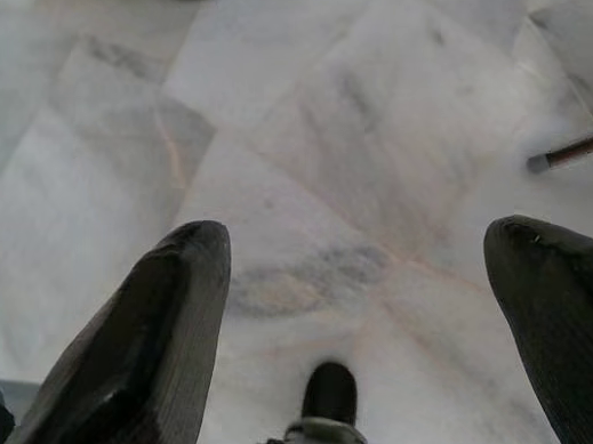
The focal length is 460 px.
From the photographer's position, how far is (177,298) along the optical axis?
6.7 centimetres

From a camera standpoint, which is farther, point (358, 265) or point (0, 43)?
point (0, 43)

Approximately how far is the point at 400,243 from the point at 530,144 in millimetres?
264

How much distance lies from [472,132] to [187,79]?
48.5 cm

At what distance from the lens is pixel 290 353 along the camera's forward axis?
0.667m

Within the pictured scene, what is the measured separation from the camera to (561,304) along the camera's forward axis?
73mm

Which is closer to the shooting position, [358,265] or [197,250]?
[197,250]

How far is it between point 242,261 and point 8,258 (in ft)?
1.281

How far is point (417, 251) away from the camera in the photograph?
0.693 meters

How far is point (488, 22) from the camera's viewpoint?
2.541ft

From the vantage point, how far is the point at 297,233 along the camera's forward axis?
2.312 ft

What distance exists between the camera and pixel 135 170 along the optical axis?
2.502 ft

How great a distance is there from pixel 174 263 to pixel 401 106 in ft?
2.372

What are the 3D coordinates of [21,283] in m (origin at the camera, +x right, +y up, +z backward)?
(-0.440, -0.098, -0.741)

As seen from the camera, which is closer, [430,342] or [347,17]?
[430,342]

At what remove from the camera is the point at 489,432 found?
647 millimetres

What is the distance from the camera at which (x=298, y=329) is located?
67.2 cm

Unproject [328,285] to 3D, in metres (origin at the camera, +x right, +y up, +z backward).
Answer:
(0.046, -0.092, -0.685)

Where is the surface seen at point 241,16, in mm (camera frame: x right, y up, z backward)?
(-100, 372, -819)

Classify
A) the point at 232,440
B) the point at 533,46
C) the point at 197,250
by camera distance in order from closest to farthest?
the point at 197,250 < the point at 232,440 < the point at 533,46

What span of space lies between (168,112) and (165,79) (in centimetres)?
6.8

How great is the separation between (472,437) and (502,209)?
1.068 ft

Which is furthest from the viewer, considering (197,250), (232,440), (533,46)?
(533,46)
